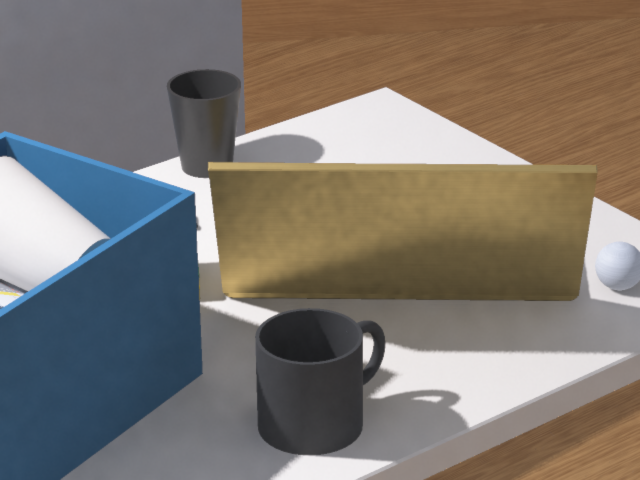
- What's the spatial distance between the cup @ column 204, row 117 and the point at column 277, row 258 (m)?
- 0.26 meters
- Find the depth of the mug @ column 313, row 390. Measure in m.
- 1.64 meters
- Compute the depth of the point at column 183, row 102 in camera coordinates. Measure in m.
- 2.04 meters
- The laptop @ column 402, row 230 is how far from the camera (m)?
- 1.79 meters
